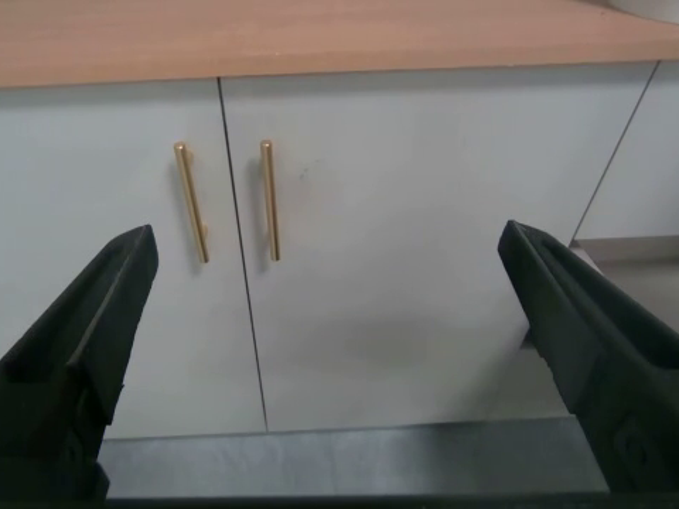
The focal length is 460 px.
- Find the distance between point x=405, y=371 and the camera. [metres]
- It's about 0.742 metres away.
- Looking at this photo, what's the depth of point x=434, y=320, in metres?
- Maybe 0.663 metres.
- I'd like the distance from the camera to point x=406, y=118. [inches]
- About 17.4 inches.
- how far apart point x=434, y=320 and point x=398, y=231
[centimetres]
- Best guess: 18.4 centimetres.
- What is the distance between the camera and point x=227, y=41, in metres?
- Roughly 0.392 metres from the viewpoint.
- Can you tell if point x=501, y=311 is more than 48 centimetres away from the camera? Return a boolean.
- true
